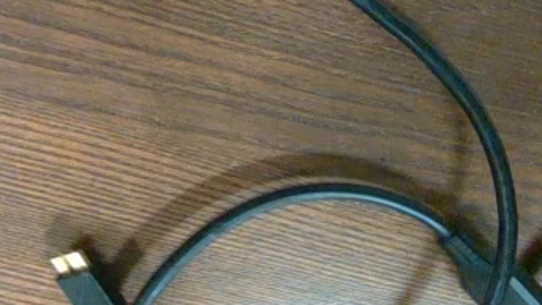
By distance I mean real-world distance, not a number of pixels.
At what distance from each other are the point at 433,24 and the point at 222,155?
0.271 ft

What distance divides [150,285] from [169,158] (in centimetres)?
4.2

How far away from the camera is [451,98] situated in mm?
183

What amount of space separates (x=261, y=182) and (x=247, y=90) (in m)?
0.03

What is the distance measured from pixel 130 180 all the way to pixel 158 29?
48mm

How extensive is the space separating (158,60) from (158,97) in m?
0.01

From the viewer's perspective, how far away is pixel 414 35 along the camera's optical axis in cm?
17.3

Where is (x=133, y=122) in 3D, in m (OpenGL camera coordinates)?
(-0.043, 0.009, -0.159)

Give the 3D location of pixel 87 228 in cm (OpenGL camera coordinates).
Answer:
(-5.9, -2.4, -16.0)

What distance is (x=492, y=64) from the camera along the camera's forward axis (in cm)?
18.5

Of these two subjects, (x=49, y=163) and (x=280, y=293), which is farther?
(x=280, y=293)

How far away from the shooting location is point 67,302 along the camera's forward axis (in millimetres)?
161

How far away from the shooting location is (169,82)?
0.525 ft

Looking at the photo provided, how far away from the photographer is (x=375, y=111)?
17.7 cm

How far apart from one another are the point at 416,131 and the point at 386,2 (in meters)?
0.04

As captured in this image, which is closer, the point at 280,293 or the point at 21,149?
the point at 21,149

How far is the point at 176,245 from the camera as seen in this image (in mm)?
167

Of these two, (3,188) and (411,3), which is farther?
(411,3)

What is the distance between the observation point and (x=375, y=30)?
0.570 feet

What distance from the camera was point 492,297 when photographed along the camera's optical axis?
0.617 ft

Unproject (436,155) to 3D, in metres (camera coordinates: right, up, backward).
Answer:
(0.058, -0.001, -0.185)
